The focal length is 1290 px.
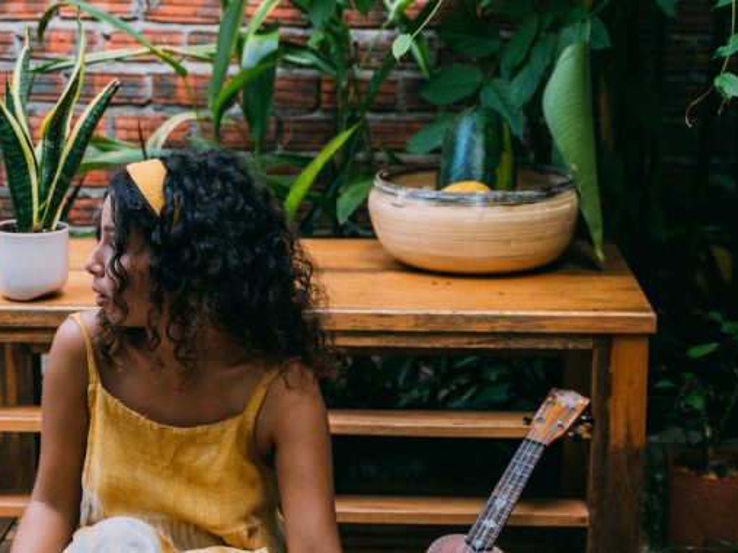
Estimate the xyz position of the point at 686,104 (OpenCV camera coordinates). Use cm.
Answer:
(71, -39, 293)

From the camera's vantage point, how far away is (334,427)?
6.79 ft

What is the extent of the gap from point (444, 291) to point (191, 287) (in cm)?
70

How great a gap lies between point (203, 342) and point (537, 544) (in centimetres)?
105

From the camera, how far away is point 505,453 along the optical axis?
2606mm

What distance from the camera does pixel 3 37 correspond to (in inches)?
113

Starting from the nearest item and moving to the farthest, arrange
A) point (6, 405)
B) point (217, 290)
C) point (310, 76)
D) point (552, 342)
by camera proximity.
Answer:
point (217, 290), point (552, 342), point (6, 405), point (310, 76)

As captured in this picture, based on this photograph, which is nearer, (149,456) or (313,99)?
(149,456)

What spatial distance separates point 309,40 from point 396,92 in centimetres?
28

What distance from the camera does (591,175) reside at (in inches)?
83.3

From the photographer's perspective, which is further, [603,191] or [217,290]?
[603,191]

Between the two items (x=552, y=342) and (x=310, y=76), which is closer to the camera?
(x=552, y=342)

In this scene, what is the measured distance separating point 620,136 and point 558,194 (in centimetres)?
62

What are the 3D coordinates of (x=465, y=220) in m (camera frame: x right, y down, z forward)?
(0.16, -0.09, 2.12)

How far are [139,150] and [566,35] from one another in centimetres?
87

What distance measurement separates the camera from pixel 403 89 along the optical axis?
9.59 ft

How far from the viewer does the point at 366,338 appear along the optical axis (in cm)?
202

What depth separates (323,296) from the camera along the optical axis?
198 centimetres

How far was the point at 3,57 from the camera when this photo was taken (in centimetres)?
289

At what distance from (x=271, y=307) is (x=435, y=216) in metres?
0.62

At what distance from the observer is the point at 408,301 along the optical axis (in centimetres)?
205

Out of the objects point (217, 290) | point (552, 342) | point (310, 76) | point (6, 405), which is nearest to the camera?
point (217, 290)

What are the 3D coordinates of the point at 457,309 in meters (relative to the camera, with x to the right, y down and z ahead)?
(0.14, 0.05, 2.01)
